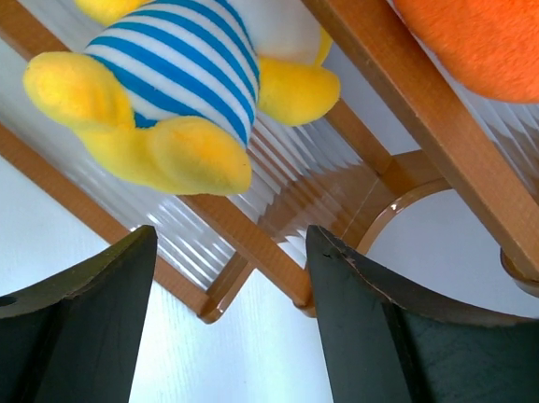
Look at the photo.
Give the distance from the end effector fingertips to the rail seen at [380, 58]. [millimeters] Approximately 84mm.
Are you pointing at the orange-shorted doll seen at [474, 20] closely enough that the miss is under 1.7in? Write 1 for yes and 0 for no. 0
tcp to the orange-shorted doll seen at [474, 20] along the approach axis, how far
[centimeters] Approximately 1.2cm.
